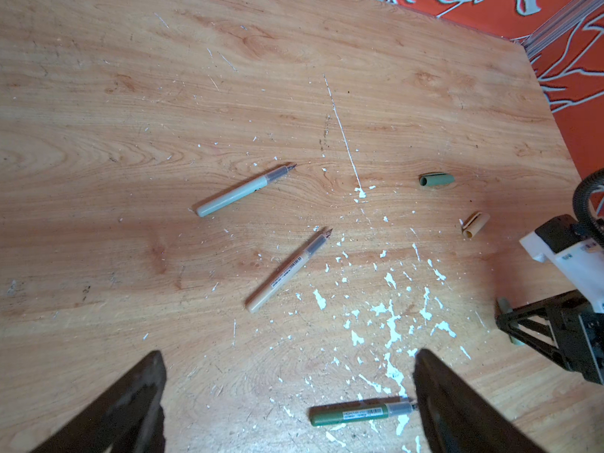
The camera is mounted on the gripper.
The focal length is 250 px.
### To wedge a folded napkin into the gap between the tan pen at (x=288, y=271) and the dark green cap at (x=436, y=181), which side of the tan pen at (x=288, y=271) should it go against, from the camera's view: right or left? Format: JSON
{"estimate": "right"}

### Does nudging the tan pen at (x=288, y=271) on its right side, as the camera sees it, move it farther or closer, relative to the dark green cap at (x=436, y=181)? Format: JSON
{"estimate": "farther"}

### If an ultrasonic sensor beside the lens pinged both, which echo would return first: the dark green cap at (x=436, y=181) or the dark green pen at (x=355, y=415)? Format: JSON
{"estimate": "the dark green pen"}

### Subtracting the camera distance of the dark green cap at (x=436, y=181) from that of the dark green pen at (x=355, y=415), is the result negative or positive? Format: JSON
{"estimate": "negative"}

